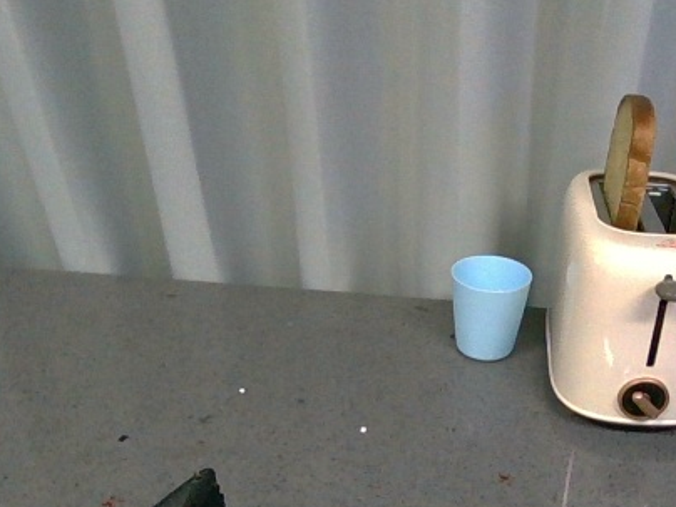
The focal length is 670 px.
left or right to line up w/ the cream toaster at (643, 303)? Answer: Right.
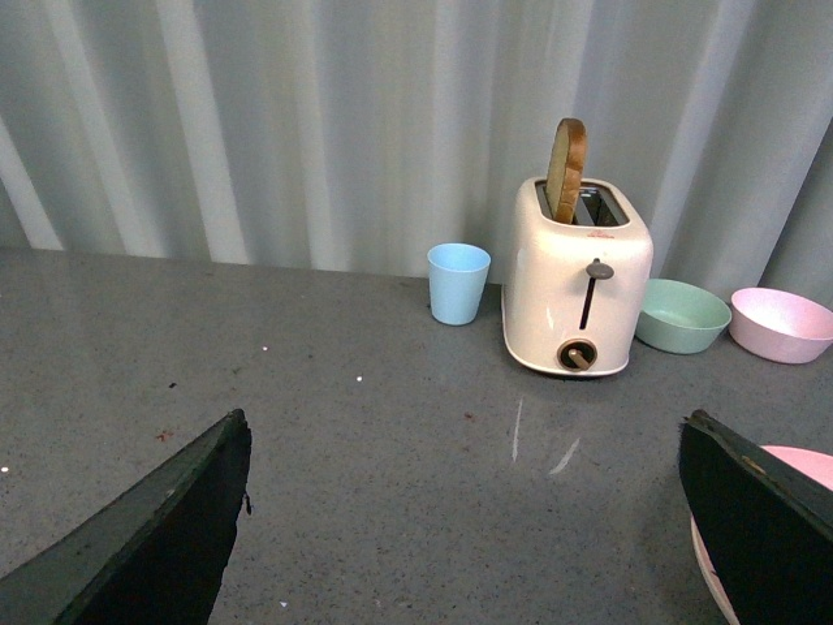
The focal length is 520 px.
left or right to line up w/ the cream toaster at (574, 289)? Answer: Right.
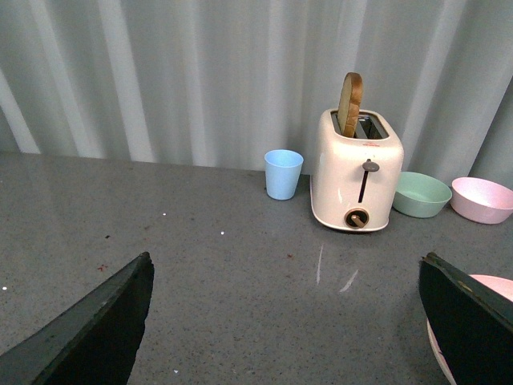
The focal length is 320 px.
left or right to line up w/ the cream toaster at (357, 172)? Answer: Right.
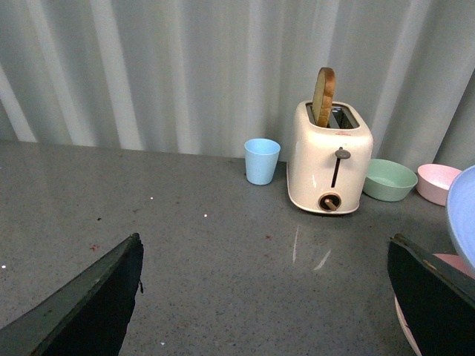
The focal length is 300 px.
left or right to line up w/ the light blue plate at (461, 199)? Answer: Right.
